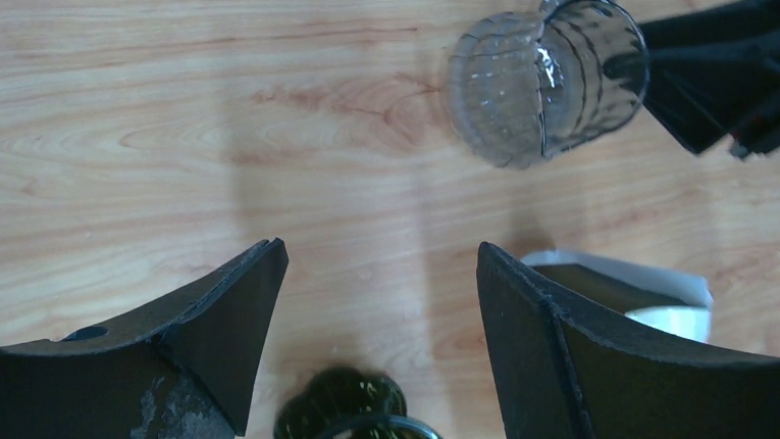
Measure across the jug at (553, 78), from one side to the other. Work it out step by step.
Actual span: about 10.0 cm
Edge pixels: (521, 13), (585, 141)
Apparent span = sqrt((585 - 521)^2 + (141 - 13)^2) = 143 px
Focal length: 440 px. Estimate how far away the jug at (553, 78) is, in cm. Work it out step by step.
Distance from the camera = focal length * actual span / apparent span = 440 * 10.0 / 143 = 30.8 cm
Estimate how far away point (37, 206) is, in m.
0.255
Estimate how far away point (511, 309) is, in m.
0.110
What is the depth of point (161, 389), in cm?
6.9
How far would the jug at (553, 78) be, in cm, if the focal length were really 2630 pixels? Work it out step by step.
Distance from the camera = focal length * actual span / apparent span = 2630 * 10.0 / 143 = 183.9 cm
